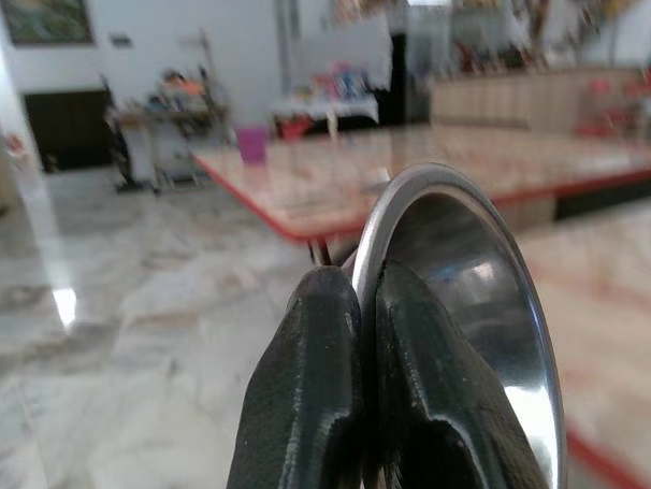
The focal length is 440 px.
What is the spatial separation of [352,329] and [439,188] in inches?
2.77

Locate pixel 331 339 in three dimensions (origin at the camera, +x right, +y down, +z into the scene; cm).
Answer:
(0.1, 1.4, 6.6)

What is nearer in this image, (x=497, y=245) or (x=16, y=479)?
(x=497, y=245)

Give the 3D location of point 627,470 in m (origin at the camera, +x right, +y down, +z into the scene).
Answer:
(0.120, 0.090, 0.171)

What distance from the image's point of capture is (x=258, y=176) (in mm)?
806

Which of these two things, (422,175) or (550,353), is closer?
(422,175)

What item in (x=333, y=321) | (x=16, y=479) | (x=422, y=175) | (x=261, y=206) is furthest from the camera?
(x=16, y=479)

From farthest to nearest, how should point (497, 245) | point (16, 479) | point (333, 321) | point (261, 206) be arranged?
point (16, 479) > point (261, 206) > point (497, 245) > point (333, 321)

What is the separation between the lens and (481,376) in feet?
0.206

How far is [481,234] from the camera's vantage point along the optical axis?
16.0cm

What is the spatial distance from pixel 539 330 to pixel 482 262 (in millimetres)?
35

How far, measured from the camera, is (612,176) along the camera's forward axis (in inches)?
31.70

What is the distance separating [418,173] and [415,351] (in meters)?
0.061

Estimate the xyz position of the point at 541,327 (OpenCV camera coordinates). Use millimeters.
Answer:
(84, 32, 168)

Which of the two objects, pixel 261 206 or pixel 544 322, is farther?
pixel 261 206

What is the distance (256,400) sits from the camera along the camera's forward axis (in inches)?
2.52

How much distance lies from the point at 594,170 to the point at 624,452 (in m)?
0.782

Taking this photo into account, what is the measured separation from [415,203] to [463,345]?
0.063m

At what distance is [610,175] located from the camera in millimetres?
804

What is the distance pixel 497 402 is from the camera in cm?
6.1

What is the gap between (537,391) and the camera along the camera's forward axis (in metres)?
0.168

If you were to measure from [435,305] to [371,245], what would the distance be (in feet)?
0.076

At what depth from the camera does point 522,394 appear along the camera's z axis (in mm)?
167
